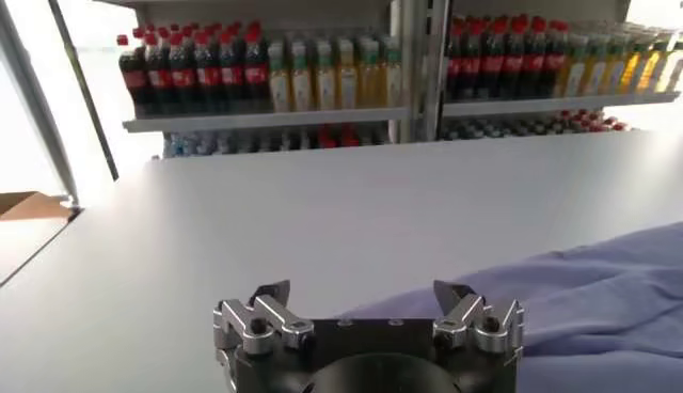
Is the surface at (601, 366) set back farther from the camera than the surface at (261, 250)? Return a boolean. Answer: False
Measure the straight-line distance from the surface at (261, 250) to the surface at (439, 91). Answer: Just about 32.5 inches.
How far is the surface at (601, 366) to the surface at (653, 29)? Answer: Just about 60.2 inches.
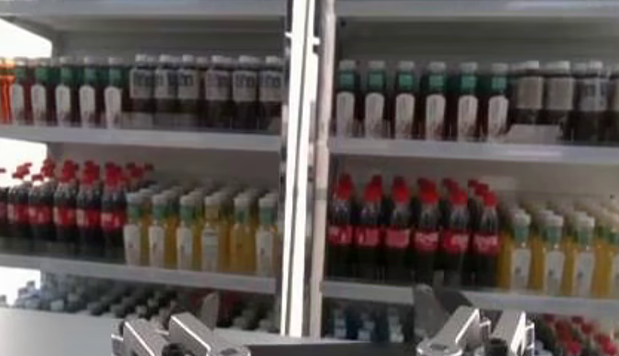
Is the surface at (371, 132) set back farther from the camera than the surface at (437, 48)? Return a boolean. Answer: False
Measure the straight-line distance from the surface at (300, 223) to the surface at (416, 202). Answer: Just about 12.5 inches.
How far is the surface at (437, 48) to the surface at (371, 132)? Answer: Just about 16.4 inches.
